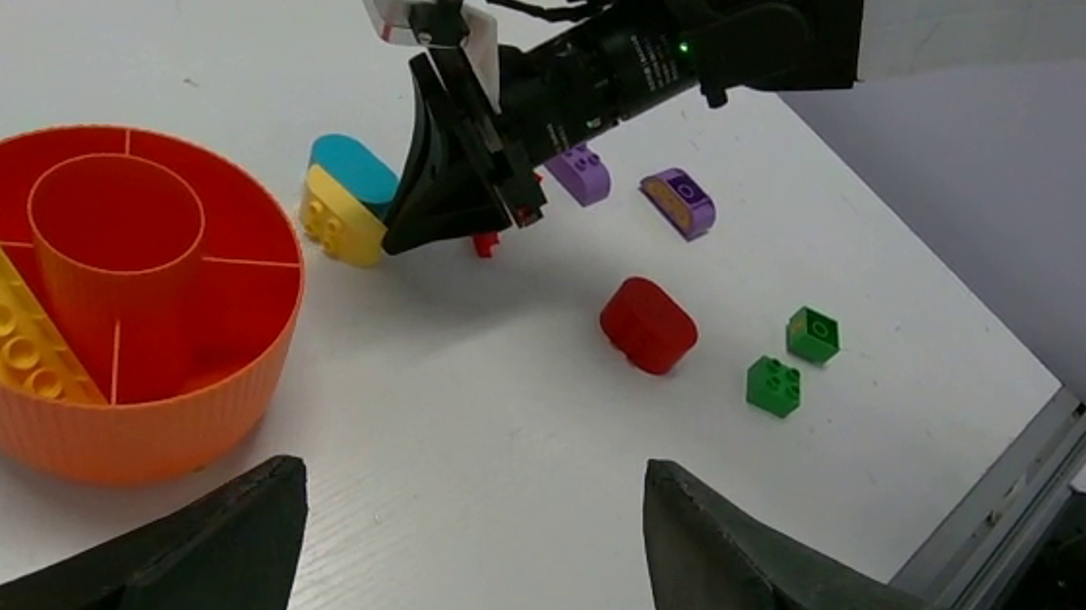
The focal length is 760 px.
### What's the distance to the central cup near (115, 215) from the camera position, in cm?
Around 31.6 centimetres.

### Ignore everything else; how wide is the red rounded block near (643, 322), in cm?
Somewhere near 6.0 centimetres.

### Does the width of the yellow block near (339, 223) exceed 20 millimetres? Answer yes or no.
Yes

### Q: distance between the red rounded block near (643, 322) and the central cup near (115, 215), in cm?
Just about 31.4 centimetres.

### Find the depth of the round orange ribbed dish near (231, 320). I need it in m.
That's 0.351 metres.

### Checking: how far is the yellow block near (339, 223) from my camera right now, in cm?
About 45.6 centimetres.

